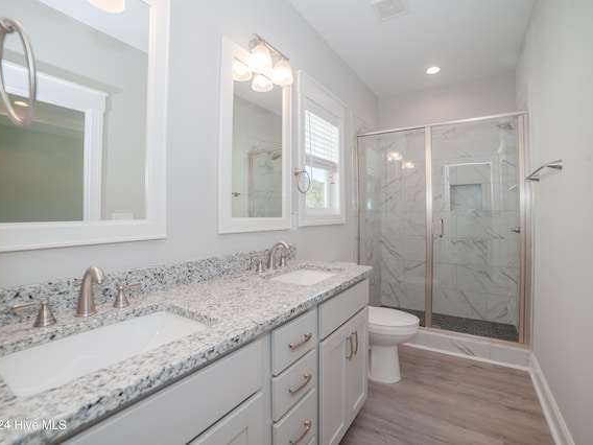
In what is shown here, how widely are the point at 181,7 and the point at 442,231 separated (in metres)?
2.67

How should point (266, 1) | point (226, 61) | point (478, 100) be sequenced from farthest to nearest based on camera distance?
point (478, 100) → point (266, 1) → point (226, 61)

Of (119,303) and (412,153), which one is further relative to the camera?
(412,153)

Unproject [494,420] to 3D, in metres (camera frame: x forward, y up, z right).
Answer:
(1.57, -1.11, 1.11)

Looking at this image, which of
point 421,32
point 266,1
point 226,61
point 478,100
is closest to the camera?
point 226,61

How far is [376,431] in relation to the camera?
1.52m

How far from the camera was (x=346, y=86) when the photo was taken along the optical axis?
2.67 m

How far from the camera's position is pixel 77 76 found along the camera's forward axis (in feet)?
3.09

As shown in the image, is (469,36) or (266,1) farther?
(469,36)

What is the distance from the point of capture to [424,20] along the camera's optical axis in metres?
2.06

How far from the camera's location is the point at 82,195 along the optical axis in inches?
37.4

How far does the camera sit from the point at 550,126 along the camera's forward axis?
1606 millimetres

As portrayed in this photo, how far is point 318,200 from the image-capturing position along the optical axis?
2.25m

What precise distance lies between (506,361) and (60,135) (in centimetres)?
298

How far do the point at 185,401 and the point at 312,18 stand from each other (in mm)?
2371

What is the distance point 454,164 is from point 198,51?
251cm

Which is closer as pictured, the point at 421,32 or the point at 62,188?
the point at 62,188

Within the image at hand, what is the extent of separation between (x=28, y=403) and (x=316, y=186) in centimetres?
193

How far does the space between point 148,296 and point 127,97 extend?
0.71 metres

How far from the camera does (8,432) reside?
39cm

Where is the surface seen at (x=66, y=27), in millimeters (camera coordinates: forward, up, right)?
(922, 603, -710)

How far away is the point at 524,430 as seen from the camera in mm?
1487

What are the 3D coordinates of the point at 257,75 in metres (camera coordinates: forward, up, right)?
(1.61, 0.81, -0.21)
